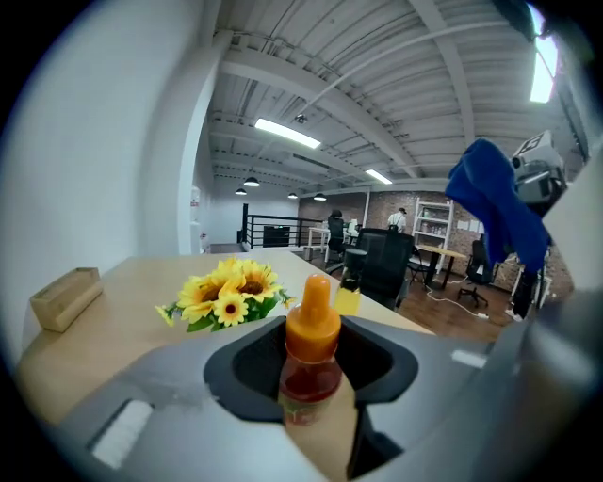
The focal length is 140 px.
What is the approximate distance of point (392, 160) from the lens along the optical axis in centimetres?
326.4

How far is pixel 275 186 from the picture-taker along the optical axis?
17.318 ft

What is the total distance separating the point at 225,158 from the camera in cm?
379.0

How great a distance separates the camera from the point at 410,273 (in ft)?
9.594

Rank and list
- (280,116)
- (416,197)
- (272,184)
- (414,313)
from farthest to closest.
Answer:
1. (272,184)
2. (416,197)
3. (280,116)
4. (414,313)

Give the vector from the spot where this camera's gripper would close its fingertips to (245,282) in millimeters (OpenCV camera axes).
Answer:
(-91, 1, 75)

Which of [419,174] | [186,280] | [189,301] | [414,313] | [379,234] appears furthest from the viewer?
[419,174]

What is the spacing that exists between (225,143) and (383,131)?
3.897 meters

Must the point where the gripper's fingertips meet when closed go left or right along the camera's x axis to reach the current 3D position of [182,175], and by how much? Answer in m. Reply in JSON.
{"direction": "left", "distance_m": 0.932}

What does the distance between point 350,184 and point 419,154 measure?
291.2 cm

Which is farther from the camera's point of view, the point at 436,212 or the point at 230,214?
the point at 230,214

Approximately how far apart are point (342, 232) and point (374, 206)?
2.744m

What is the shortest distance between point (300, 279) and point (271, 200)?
5.219 m

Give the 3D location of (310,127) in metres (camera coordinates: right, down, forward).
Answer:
(0.106, -2.441, 2.497)

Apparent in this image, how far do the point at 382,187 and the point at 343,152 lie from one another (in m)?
2.115

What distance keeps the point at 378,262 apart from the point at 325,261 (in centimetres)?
217.0

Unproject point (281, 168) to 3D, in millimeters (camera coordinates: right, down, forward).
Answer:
(-840, -2647, 4583)

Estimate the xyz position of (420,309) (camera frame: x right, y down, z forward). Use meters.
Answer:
(1.703, 0.970, 1.658)

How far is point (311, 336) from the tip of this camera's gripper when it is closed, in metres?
0.031

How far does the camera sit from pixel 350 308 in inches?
7.85

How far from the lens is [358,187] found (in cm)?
511.7

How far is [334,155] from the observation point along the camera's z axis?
3.715 meters

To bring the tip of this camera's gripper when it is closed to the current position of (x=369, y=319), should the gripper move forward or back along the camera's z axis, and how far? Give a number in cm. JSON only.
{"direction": "forward", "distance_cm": 23.7}

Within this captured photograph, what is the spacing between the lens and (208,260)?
0.652 metres

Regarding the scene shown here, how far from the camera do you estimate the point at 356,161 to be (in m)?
3.844

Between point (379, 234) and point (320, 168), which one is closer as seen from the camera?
point (379, 234)

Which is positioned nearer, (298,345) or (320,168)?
(298,345)
